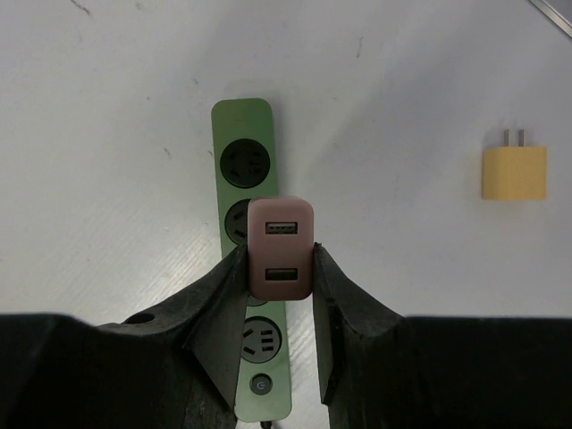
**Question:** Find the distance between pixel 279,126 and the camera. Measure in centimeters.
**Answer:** Approximately 29.1 cm.

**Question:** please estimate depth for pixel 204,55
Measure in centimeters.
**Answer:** Approximately 28.6 cm.

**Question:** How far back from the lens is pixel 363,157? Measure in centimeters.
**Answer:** Approximately 29.5 cm.

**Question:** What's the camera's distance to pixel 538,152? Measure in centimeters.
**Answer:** Approximately 27.3 cm.

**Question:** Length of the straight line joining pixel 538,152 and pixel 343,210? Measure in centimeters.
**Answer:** Approximately 15.9 cm.

